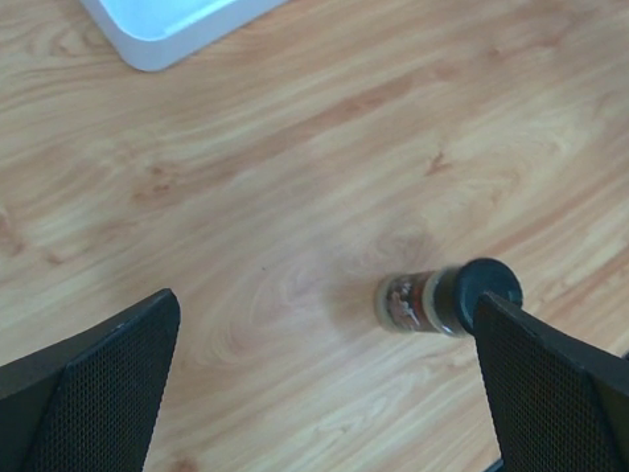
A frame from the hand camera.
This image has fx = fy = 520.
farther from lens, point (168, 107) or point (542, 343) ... point (168, 107)
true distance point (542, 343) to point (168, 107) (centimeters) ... 28.3
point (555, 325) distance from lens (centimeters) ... 38.5
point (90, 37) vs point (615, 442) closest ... point (615, 442)
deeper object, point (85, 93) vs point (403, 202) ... point (403, 202)
